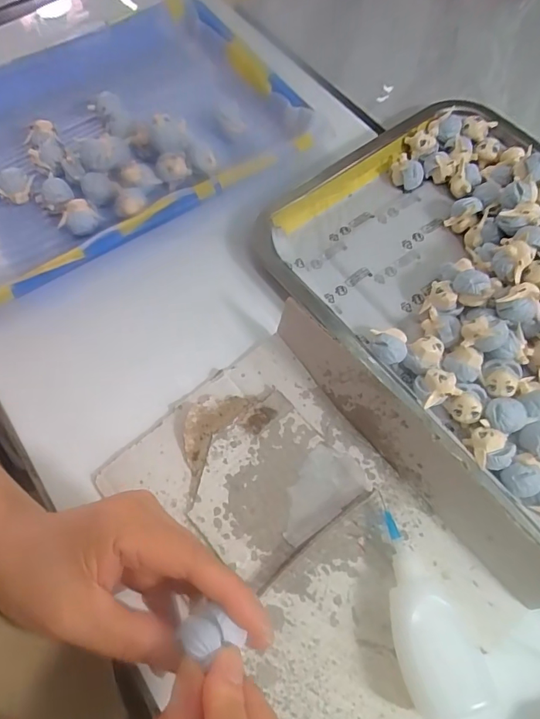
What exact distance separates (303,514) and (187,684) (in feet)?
0.43

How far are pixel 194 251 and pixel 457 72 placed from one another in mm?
336

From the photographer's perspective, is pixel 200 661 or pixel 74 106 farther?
pixel 74 106

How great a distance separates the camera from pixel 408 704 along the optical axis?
0.841 feet

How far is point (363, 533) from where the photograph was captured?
296 millimetres

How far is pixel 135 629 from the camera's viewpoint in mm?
198

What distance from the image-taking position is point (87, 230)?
0.38 metres

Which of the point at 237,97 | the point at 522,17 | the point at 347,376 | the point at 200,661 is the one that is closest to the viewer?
the point at 200,661

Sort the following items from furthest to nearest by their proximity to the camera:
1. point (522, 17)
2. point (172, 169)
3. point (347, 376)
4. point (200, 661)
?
point (522, 17) > point (172, 169) > point (347, 376) > point (200, 661)

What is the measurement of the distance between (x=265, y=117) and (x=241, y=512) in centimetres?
34.6

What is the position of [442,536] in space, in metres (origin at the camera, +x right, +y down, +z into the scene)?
(0.107, 0.112, 0.292)

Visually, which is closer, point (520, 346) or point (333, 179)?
point (520, 346)

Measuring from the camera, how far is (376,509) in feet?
0.99

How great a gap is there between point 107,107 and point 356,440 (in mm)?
365

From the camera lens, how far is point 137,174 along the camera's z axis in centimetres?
39.2

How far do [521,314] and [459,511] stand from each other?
14.3 centimetres

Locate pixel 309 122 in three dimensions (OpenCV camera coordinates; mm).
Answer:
(33, -201, 405)

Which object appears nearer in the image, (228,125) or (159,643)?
(159,643)

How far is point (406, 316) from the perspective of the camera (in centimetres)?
36.5

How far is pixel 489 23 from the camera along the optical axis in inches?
20.47

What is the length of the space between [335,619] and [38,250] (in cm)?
35.3

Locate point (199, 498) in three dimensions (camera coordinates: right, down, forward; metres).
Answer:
(-0.047, 0.092, 0.298)

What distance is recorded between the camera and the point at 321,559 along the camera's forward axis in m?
0.29
